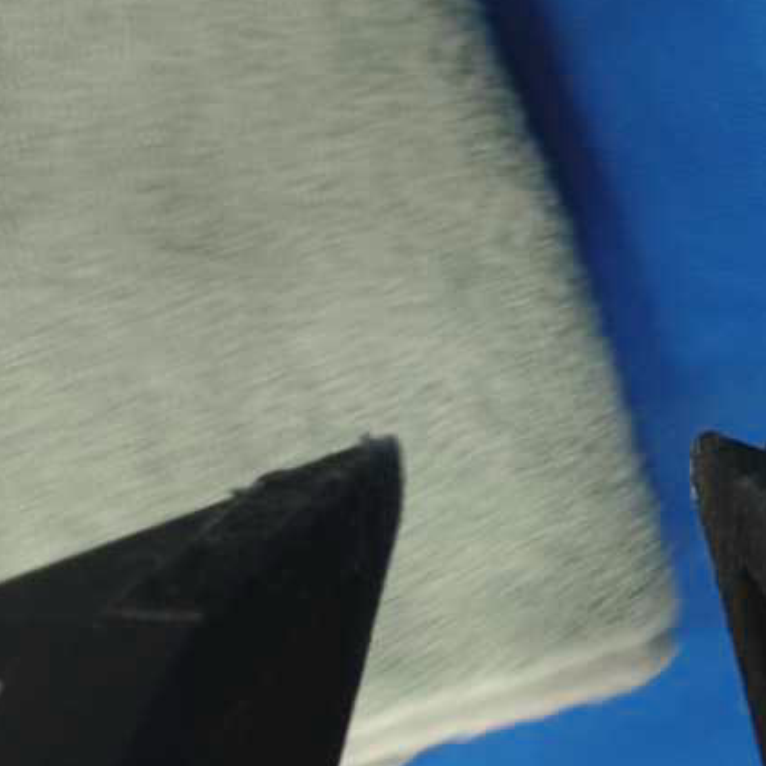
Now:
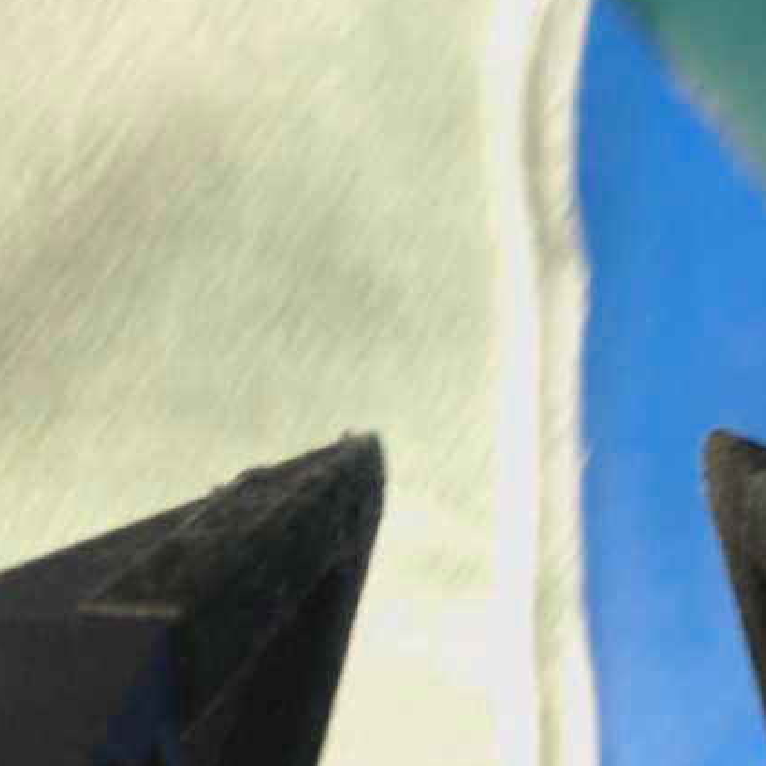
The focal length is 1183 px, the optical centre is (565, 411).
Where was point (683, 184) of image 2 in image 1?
out of view
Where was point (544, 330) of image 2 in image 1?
out of view
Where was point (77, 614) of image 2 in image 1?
on the gripper
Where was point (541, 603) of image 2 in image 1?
out of view
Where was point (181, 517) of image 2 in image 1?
on the gripper
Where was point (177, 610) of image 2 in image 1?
on the gripper
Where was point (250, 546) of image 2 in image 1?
on the gripper
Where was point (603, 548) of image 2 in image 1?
out of view
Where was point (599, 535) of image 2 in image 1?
out of view
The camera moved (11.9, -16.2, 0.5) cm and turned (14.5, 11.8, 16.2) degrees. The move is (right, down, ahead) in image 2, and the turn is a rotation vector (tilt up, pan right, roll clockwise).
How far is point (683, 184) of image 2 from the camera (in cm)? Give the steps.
In image 1: out of view, so can't triangulate
Estimated depth ~ 30.6 cm
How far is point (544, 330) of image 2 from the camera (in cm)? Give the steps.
In image 1: out of view, so can't triangulate
Estimated depth ~ 29.4 cm
